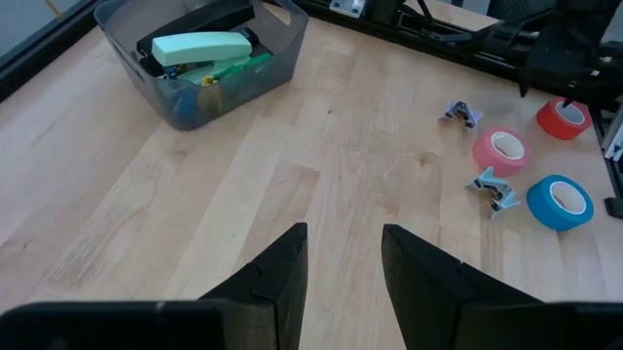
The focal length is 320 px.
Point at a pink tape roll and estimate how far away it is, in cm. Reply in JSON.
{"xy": [500, 151], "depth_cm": 38.7}
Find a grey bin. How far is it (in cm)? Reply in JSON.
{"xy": [189, 105], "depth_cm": 32.8}
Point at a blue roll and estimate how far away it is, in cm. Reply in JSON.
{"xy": [559, 199], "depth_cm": 35.7}
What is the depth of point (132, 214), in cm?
29.3
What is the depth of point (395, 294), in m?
0.09
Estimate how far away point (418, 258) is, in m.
0.08
